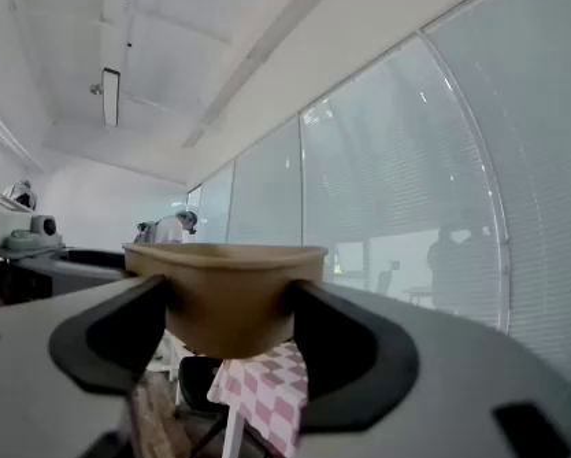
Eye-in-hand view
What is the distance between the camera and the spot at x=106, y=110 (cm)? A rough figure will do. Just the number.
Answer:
166
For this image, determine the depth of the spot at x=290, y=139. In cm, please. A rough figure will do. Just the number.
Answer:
163
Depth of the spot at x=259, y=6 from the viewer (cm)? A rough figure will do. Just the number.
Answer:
125
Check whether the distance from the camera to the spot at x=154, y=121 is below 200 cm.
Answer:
No.
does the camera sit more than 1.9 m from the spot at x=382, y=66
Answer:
No.
